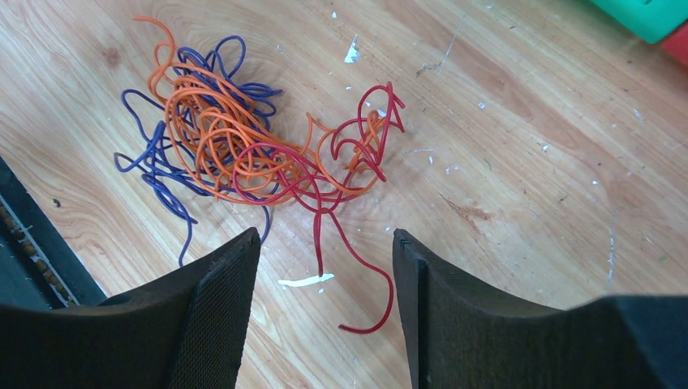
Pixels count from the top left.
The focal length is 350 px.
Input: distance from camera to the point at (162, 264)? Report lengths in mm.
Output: Around 225 millimetres.
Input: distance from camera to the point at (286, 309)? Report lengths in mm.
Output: Around 206 millimetres.
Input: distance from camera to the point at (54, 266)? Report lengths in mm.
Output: Around 257 millimetres.
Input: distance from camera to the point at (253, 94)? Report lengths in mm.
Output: Around 217 millimetres.
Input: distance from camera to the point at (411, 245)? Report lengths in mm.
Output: Around 121 millimetres.
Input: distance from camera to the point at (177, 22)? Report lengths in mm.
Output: Around 237 millimetres.
